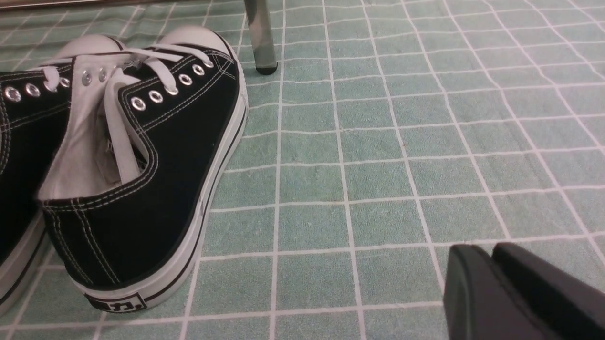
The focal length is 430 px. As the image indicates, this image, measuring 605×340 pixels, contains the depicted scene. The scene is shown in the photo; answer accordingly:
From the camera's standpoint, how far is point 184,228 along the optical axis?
0.26 m

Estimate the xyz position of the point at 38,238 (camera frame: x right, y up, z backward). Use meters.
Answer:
(-0.166, -0.043, -0.276)

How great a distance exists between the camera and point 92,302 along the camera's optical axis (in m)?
0.24

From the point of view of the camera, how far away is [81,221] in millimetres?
210

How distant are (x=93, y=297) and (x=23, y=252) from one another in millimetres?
64

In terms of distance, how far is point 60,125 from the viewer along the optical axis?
0.954 feet

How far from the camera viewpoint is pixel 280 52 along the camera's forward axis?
458 millimetres

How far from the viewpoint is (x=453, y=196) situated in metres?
0.29

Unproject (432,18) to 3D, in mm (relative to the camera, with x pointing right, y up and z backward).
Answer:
(147, 171, -491)

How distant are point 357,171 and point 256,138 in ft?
0.30

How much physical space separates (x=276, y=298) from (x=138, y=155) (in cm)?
12.4

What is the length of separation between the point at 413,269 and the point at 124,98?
206 millimetres

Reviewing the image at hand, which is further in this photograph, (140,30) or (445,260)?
(140,30)

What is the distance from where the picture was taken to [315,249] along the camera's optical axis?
0.27 meters

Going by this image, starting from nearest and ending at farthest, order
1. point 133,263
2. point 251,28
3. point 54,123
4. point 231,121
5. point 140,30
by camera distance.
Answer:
1. point 133,263
2. point 54,123
3. point 231,121
4. point 251,28
5. point 140,30

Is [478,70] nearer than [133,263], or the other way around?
[133,263]

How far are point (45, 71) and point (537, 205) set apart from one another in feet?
1.12

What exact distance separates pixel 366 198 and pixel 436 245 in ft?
0.19

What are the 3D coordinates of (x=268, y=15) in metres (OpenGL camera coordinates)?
(-0.031, 0.142, -0.403)

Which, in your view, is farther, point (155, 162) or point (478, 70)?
point (478, 70)

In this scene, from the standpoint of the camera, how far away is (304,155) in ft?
1.10

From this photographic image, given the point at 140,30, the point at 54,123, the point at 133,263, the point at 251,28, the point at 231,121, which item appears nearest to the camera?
the point at 133,263

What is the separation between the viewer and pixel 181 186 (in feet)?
0.87
